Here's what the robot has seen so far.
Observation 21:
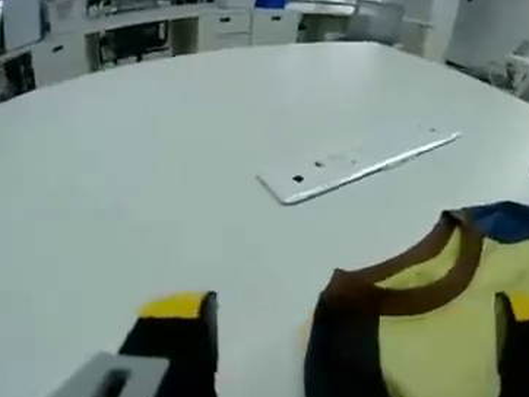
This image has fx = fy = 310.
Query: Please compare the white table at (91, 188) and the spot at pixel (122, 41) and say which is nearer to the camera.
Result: The white table at (91, 188).
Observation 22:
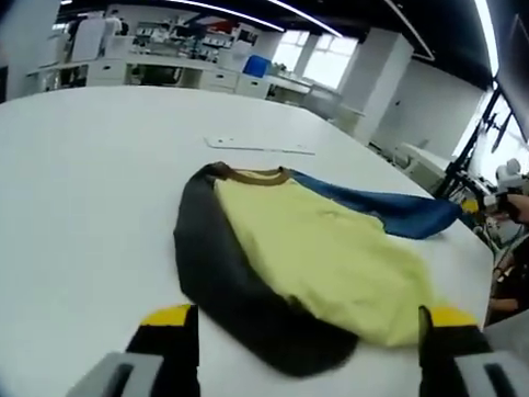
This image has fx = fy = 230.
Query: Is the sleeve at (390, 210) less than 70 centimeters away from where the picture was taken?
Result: Yes.
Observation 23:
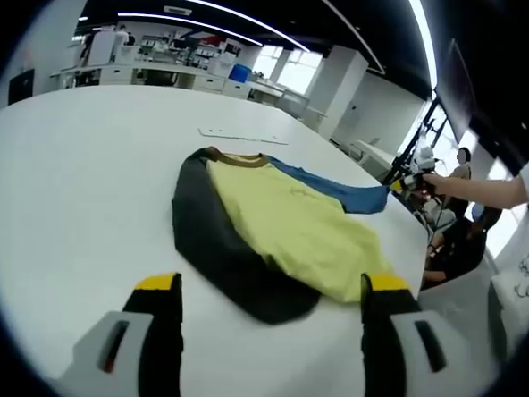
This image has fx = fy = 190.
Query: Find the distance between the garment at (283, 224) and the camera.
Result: 26.0 centimeters.
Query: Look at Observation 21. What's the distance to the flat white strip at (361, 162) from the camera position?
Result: 32.2 centimeters.
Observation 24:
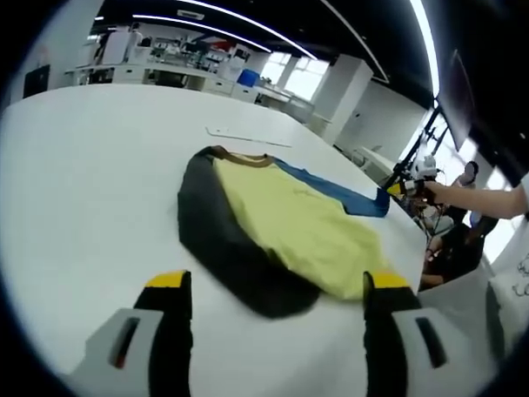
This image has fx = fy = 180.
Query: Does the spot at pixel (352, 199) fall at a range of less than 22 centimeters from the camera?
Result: No.
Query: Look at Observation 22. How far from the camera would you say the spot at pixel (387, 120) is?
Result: 453.7 centimeters.
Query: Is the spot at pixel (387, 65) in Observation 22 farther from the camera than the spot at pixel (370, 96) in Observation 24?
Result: No.
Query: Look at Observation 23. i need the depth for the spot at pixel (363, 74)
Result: 363.2 centimeters.
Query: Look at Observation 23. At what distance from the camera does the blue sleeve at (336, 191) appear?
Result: 46.3 centimeters.
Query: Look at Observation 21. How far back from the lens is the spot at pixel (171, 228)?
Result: 25.0 centimeters.
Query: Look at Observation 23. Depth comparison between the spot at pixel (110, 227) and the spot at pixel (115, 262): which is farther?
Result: The spot at pixel (110, 227).
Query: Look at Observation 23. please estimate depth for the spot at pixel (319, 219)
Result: 31.9 centimeters.
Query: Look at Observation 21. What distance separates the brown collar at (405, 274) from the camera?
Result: 19.3 centimeters.
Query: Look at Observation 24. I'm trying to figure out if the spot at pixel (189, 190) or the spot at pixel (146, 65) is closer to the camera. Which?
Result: The spot at pixel (189, 190).
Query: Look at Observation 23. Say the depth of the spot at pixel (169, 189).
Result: 25.1 centimeters.
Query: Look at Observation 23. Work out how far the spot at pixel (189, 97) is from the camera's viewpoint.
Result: 69.6 centimeters.
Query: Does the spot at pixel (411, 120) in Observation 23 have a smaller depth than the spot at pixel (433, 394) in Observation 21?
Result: No.
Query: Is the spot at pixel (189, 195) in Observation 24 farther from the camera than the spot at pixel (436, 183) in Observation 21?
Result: No.
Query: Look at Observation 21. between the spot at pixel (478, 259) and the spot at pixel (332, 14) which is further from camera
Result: The spot at pixel (332, 14).
